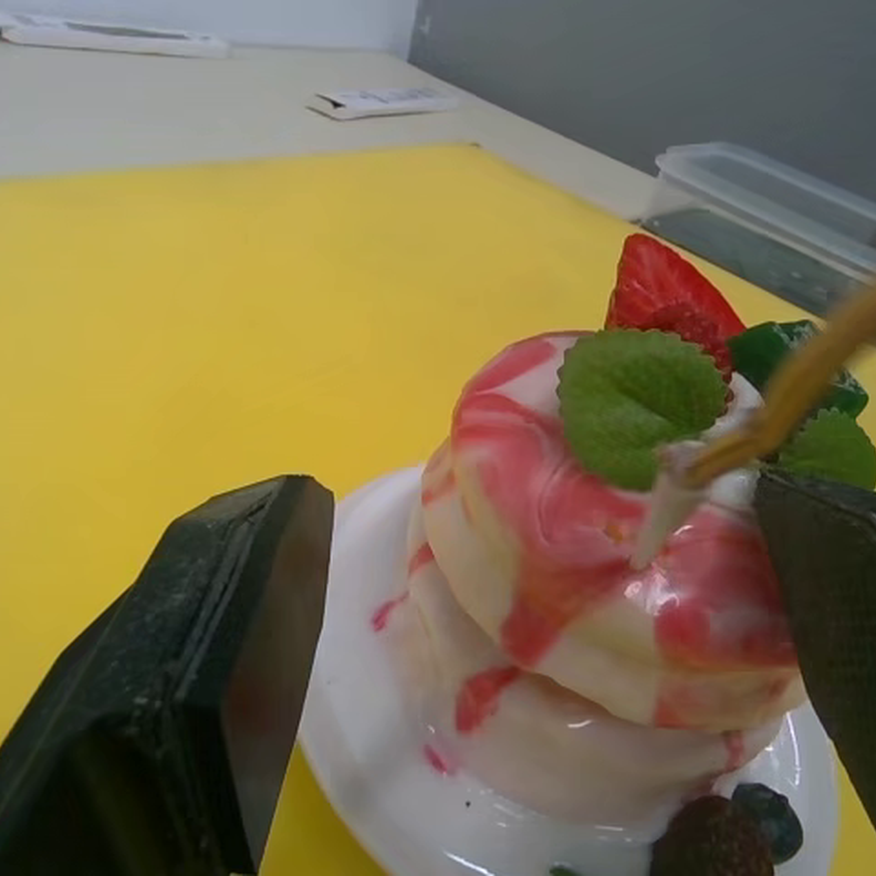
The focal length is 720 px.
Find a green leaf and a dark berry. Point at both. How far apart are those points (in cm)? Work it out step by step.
Green leaf: pixel (636, 391), depth ≈ 10.4 cm
Dark berry: pixel (765, 807), depth ≈ 13.3 cm
Gap across the image ≈ 8.2 cm
Depth gap = 13.3 - 10.4 = 2.9 cm
Straight-line distance = √(gap across the image² + depth gap²) = √(8.2² + 2.9²) = 8.7 cm
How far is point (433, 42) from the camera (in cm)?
81.2
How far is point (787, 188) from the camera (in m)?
0.515
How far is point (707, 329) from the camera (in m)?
0.110
